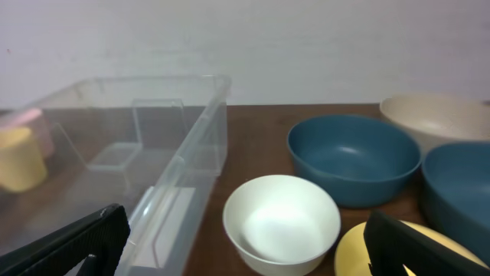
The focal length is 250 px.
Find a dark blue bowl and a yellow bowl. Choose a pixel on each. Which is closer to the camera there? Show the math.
Dark blue bowl: at (356, 156), depth ≈ 39.6 cm
Yellow bowl: at (353, 260), depth ≈ 23.6 cm
Depths: 23.6 < 39.6
Closer: yellow bowl
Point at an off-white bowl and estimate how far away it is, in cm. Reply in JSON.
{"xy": [442, 119], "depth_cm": 44.3}
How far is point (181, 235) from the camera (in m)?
0.253
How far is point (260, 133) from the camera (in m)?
0.491
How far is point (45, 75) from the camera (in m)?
0.645
